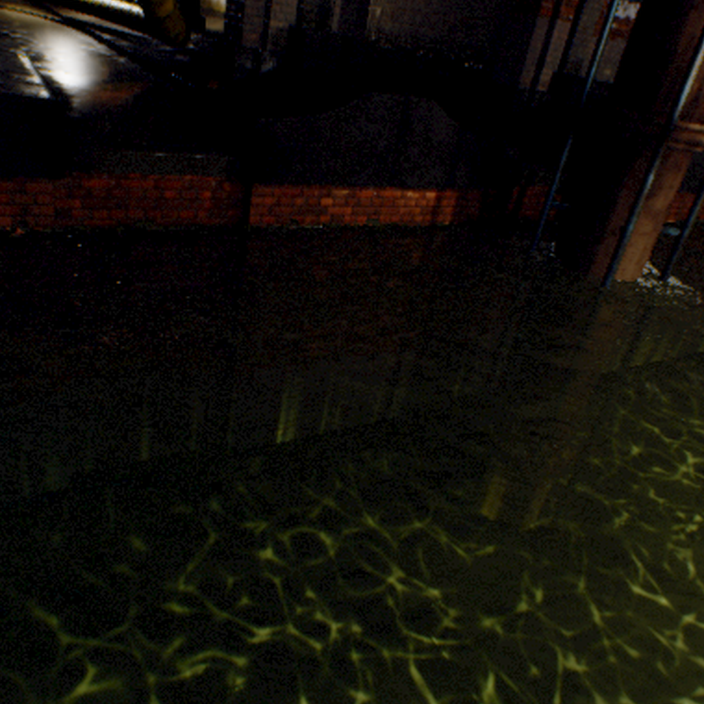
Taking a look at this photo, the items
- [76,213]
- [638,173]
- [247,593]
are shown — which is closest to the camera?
[76,213]

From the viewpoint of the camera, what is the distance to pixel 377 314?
7779 mm

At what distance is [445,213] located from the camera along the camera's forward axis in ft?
24.7

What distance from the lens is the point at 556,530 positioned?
876 cm

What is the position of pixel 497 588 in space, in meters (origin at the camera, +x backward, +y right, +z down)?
(-7.79, 1.86, 3.02)

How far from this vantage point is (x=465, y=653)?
6.90 meters

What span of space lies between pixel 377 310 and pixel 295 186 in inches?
84.8

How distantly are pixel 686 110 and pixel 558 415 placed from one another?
372 centimetres

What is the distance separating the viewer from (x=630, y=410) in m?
11.5

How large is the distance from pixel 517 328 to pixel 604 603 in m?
4.15

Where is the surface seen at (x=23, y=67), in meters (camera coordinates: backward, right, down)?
(-5.83, -3.34, -2.89)

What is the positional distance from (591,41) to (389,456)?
798 centimetres

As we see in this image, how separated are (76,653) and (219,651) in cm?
138

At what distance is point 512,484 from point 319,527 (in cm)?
271

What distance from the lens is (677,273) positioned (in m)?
11.2

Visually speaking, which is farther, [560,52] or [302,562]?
[560,52]

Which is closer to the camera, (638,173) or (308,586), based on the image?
(638,173)

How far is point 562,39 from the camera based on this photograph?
32.1ft

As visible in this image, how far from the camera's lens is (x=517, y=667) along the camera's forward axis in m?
6.98

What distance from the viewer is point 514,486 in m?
8.23

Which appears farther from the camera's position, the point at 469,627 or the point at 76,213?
the point at 469,627

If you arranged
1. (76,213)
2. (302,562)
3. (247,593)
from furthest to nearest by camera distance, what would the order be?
(302,562) > (247,593) > (76,213)

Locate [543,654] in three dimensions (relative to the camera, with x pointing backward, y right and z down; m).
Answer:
(-7.25, 2.27, 3.59)
